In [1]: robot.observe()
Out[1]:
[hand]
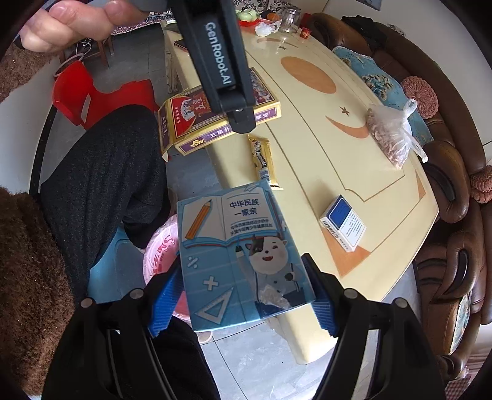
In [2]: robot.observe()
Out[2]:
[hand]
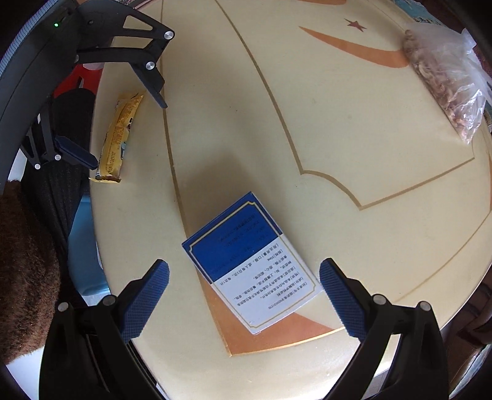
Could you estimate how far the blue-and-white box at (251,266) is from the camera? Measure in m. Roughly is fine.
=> That's 0.12 m.
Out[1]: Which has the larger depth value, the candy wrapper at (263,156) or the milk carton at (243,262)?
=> The candy wrapper is farther.
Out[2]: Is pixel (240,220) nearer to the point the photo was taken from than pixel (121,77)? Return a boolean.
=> True
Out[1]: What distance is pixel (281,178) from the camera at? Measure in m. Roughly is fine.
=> 0.32 m or so.
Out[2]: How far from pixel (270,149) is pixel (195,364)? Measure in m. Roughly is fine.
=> I'd say 0.22 m.
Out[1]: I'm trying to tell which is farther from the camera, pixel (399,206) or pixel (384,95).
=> I'd go with pixel (384,95).
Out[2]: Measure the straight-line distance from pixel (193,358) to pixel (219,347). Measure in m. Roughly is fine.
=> Roughly 0.04 m in a straight line.
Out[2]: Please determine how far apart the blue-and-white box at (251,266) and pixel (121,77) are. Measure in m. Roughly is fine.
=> I get 0.28 m.
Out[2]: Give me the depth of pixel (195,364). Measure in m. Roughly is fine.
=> The camera is 0.14 m from pixel (195,364).
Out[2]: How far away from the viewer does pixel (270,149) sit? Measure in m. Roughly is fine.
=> The depth is 0.14 m.
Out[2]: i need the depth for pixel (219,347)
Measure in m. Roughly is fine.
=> Depth: 0.14 m.
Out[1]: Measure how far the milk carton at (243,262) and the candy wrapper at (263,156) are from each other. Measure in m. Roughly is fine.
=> 0.23 m or so.
